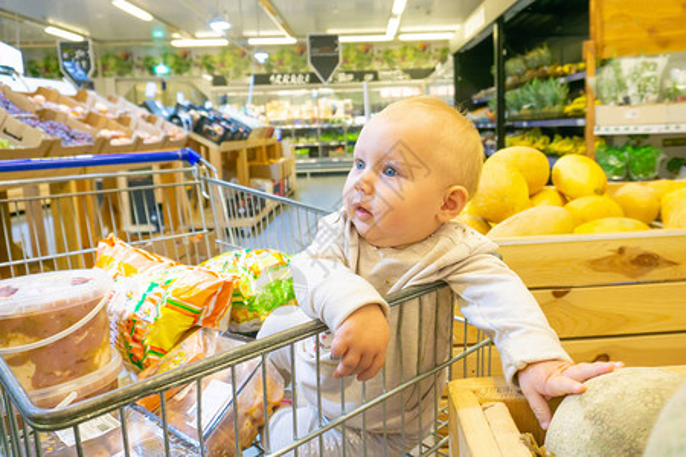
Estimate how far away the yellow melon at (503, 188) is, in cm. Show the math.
Edge pixels: (495, 162), (495, 223)
Actual span ≈ 20.3 cm
Apparent span = 223 − 162 = 61 px
Focal length ≈ 510 px
Distance from the camera = focal length × actual span ÷ apparent span = 510 × 20.3 ÷ 61 = 169.7 cm
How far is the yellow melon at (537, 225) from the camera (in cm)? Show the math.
Edge pixels: (488, 233), (576, 225)
Actual span ≈ 26.7 cm
Apparent span = √((576 − 488)² + (233 − 225)²) = 88 px
Distance from the camera = focal length × actual span ÷ apparent span = 510 × 26.7 ÷ 88 = 154.7 cm
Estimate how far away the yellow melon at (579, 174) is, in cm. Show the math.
Edge pixels: (551, 176), (606, 176)
Actual span ≈ 20.1 cm
Apparent span = 606 − 551 = 55 px
Distance from the camera = focal length × actual span ÷ apparent span = 510 × 20.1 ÷ 55 = 186.4 cm
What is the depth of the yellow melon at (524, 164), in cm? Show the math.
Edge pixels: (496, 151), (545, 185)
Actual span ≈ 21.4 cm
Apparent span = √((545 − 496)² + (185 − 151)²) = 60 px
Distance from the camera = focal length × actual span ÷ apparent span = 510 × 21.4 ÷ 60 = 181.9 cm
